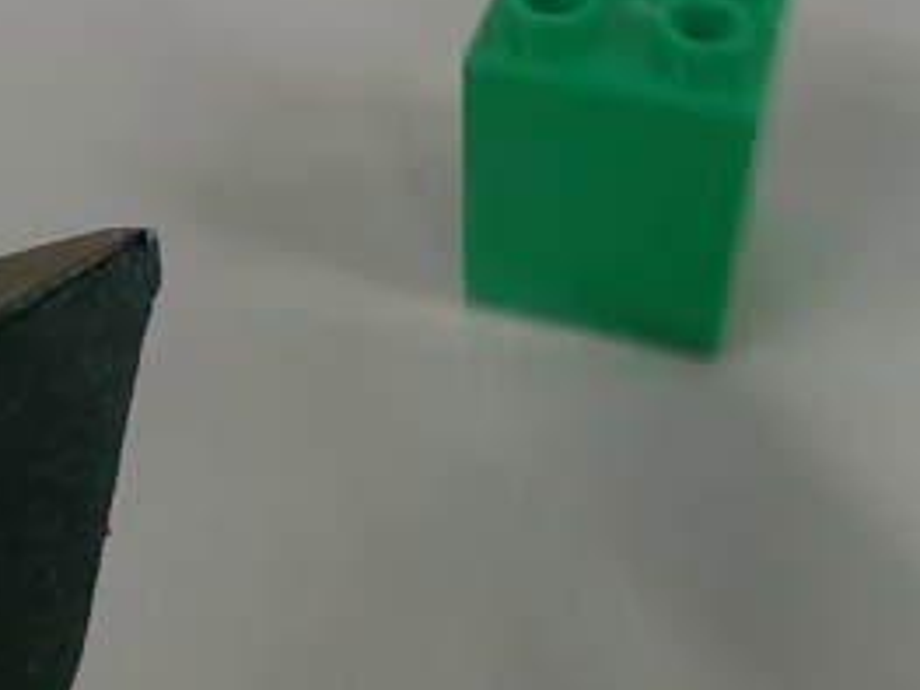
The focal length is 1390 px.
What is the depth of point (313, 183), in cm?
18.2
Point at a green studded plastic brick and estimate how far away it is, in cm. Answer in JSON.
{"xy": [617, 117], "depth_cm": 14.9}
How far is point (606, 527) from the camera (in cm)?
14.2
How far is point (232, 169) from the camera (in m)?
0.18
